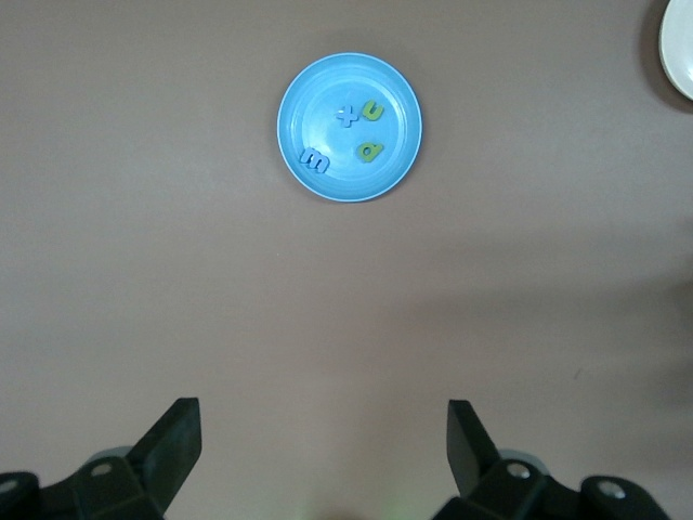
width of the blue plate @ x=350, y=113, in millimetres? 199 millimetres or so.
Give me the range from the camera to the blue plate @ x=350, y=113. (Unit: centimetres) 59.1 centimetres from the camera.
